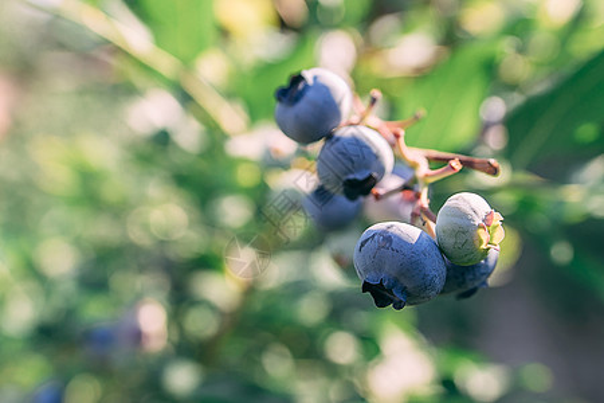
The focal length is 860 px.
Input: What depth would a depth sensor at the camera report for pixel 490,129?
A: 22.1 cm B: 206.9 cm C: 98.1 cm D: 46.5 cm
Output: A
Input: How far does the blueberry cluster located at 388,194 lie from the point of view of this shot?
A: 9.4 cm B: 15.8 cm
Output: B
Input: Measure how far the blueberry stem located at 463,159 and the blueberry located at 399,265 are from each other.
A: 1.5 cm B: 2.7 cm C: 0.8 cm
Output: B
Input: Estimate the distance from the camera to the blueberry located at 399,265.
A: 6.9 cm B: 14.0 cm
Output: B
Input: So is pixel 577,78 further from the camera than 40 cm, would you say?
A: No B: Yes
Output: A
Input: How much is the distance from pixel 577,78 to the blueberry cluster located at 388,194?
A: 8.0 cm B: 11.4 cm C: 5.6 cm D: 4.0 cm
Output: C
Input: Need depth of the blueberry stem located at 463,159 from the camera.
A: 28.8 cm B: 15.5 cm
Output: B
